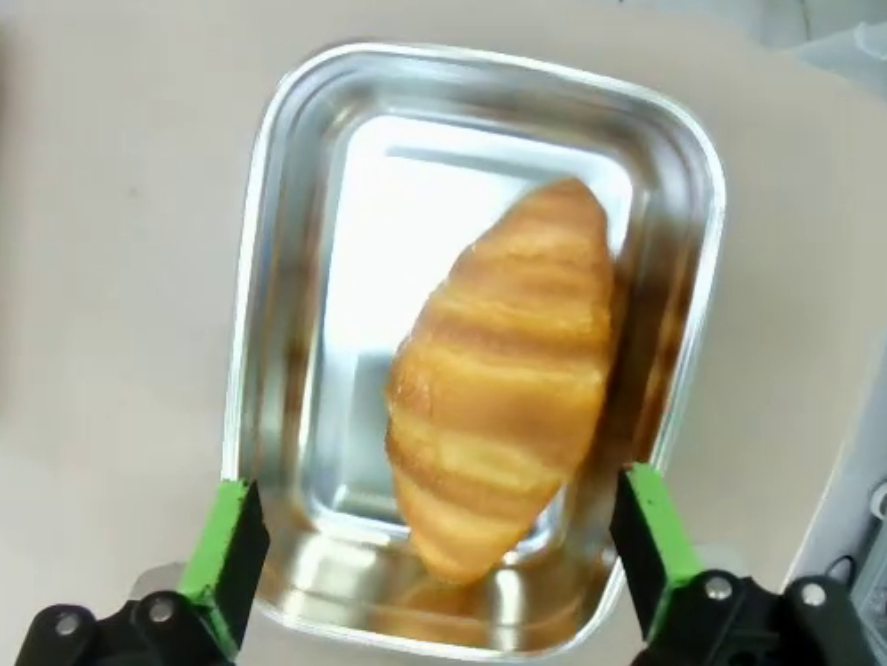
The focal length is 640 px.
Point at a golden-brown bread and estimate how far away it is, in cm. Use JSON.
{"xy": [510, 373], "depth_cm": 18.5}
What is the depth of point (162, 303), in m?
0.235
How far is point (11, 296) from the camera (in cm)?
24.1
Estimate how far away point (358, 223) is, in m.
0.221
